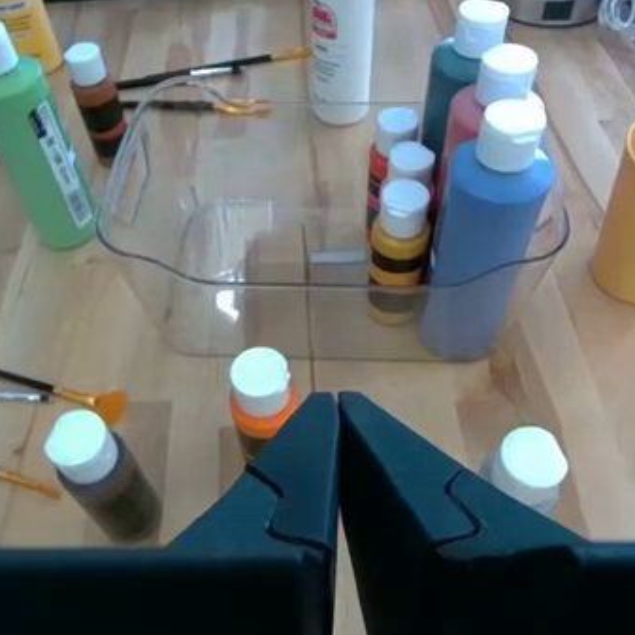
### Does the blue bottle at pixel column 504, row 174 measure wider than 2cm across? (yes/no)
yes

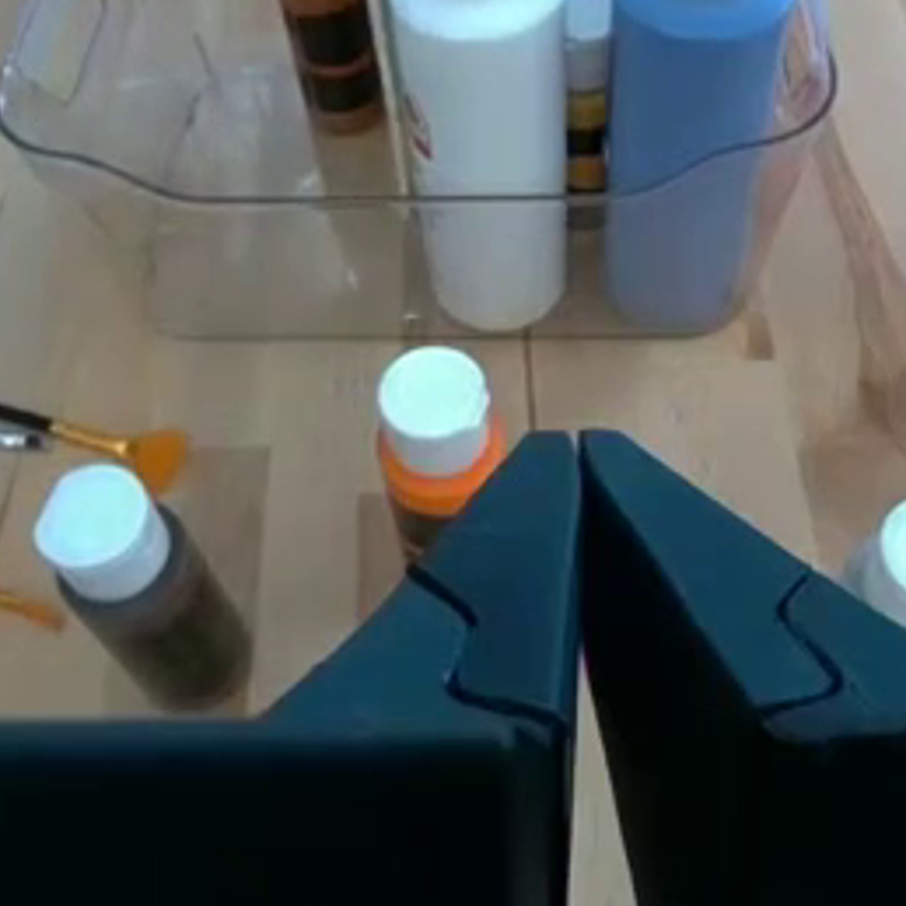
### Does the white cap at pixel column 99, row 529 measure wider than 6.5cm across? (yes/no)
no

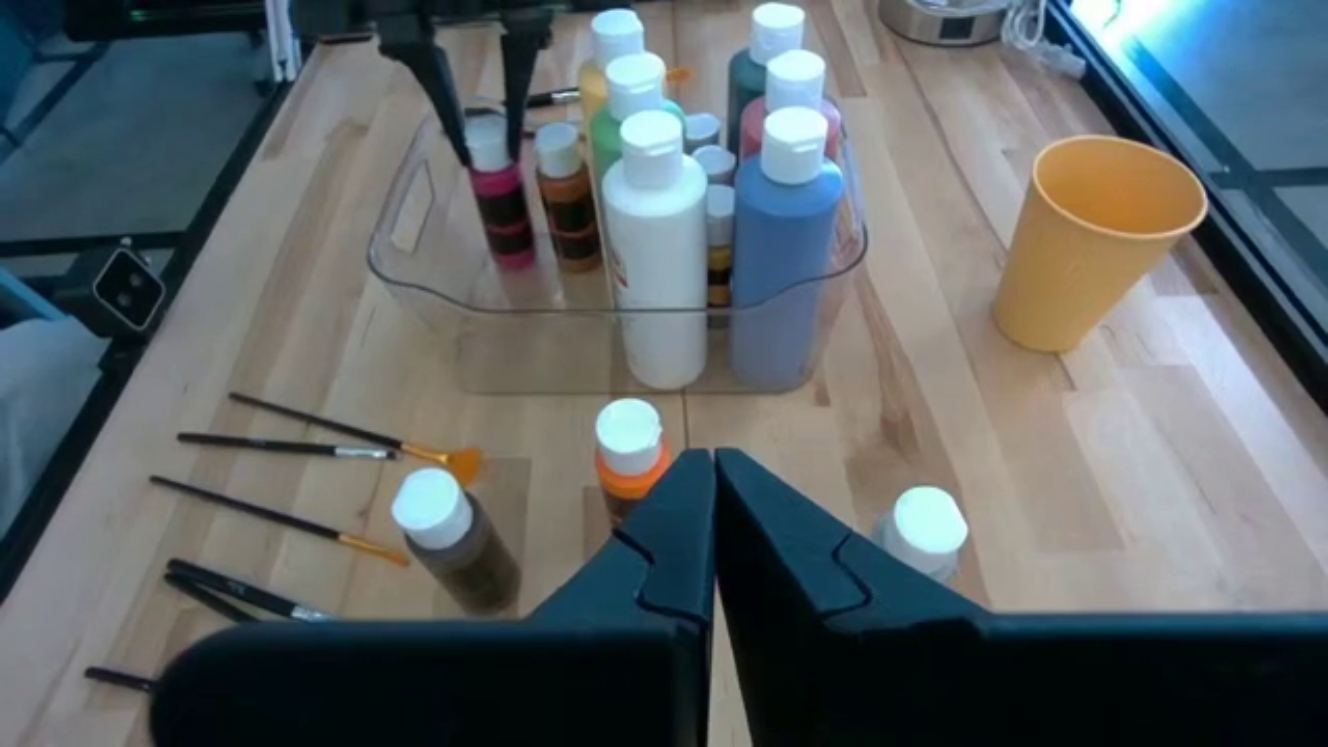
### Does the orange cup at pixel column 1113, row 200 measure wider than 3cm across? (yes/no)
yes

